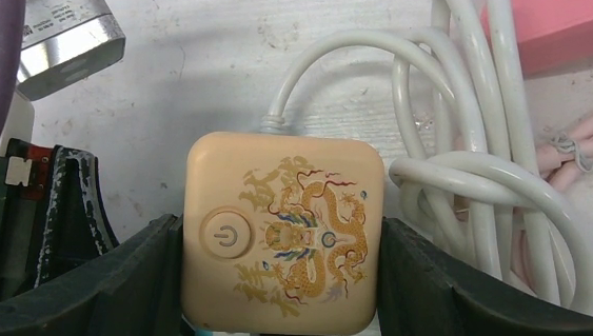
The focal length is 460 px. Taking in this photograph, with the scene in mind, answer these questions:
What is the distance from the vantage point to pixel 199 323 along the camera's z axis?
124 mm

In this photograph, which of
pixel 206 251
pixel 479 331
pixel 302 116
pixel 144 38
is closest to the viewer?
pixel 479 331

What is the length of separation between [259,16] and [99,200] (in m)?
0.134

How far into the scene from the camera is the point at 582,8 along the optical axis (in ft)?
0.553

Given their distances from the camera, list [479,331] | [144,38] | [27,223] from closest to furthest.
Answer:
[479,331] < [27,223] < [144,38]

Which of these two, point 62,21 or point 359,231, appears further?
point 62,21

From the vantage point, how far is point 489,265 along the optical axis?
0.487 ft

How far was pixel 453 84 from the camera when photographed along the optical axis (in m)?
0.158

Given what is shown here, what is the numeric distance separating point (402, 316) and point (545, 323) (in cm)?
5.4

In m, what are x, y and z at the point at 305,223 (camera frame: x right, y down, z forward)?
(0.003, 0.015, 0.124)

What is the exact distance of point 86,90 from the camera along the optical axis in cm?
27.1

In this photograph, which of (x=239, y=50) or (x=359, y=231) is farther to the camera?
(x=239, y=50)

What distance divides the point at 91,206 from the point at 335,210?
87 mm

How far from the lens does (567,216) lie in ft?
0.437

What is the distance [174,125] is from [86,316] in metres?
0.189

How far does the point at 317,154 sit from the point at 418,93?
11.2 centimetres

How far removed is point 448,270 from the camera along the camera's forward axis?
97mm

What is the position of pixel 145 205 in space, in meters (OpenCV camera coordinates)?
(-0.084, 0.021, 0.254)

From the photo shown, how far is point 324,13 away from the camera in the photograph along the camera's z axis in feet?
0.771

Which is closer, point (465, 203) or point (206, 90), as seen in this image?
point (465, 203)

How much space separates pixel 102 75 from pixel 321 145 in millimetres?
194

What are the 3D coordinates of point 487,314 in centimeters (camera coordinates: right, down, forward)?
(2.9, 2.2, 6.9)

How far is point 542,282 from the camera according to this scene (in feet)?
0.540
